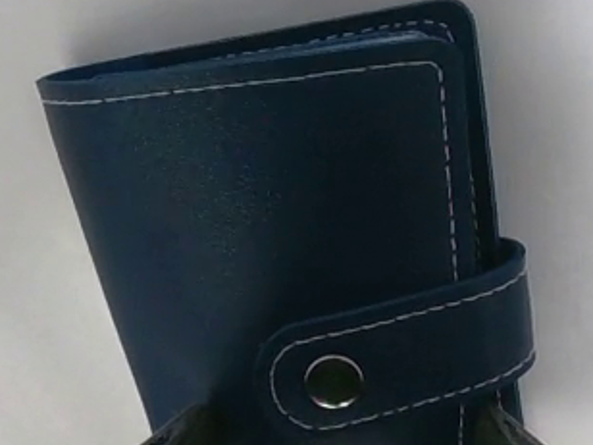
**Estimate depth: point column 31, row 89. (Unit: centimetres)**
15.3 centimetres

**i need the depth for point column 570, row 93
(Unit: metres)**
0.128 metres

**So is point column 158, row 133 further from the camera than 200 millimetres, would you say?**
nope

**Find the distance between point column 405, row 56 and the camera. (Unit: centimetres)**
12.4 centimetres

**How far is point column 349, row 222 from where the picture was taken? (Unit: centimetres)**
12.9 centimetres

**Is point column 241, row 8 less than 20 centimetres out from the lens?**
yep

